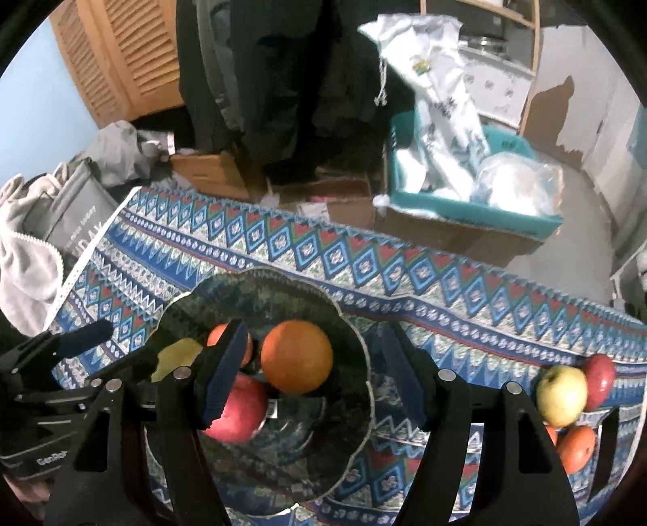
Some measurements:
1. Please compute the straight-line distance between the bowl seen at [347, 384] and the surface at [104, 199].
Roughly 26.0 inches.
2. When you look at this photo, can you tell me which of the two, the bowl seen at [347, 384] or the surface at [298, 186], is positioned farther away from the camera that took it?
The surface at [298, 186].
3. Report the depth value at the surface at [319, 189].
Roughly 26.6 inches.
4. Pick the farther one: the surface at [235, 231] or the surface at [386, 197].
The surface at [386, 197].
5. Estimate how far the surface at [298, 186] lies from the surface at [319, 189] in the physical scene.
Roughly 2.6 inches.
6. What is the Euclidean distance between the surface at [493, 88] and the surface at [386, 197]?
Roughly 16.4 inches.
